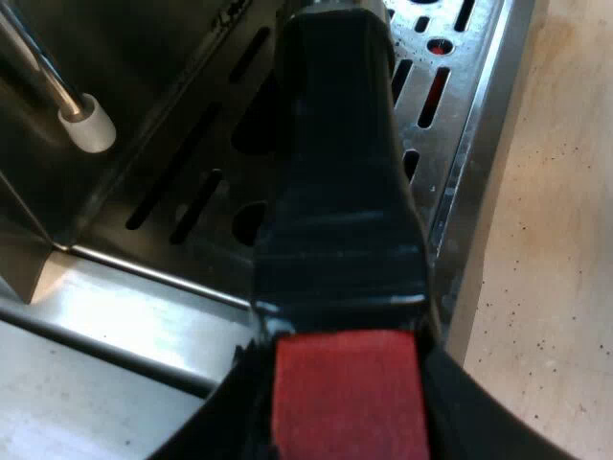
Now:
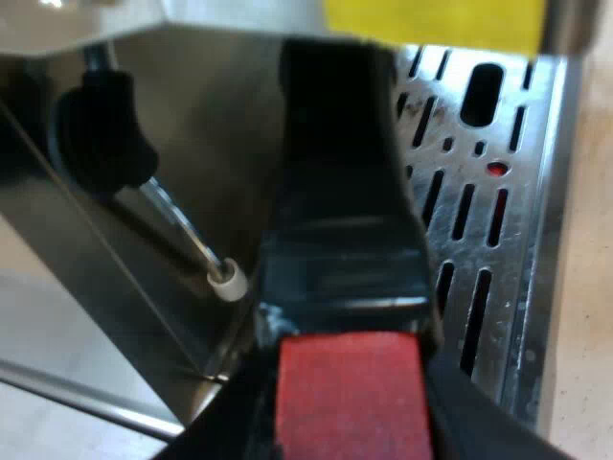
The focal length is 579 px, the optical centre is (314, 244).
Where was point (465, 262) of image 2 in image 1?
hidden
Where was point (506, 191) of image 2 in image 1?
[445, 70]
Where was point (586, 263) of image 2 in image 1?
[527, 172]
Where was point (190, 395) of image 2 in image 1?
[36, 266]
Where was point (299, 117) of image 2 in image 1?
moved
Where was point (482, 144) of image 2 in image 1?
[426, 19]
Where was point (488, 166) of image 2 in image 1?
[430, 43]
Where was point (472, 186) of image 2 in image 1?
[409, 62]
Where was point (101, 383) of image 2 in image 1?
out of view
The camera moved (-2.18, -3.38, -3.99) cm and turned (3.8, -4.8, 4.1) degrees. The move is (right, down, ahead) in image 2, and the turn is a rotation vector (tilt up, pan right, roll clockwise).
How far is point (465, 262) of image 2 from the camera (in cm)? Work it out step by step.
Same point in image 1: hidden, so can't triangulate
Depth by eye ≈ 25.2 cm
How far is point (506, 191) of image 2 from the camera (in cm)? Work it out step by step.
Same point in image 1: (445, 70)
Lens distortion: small
With the camera's turn undone = (445, 70) rotated by (-3.8, 4.8, -4.1) degrees = (483, 97)
Parallax in y = 97 - 191 = -94 px
Pixels from centre = 97 - 244 = -147 px
Depth = (focal length × move down - pixels from centre × move ahead) / parallax = (579 × (-3.38) - (-147) × (-3.99)) / (-94) = (-1957.02 - 586.53) / (-94) = -2543.55 / (-94) = 27.1 cm
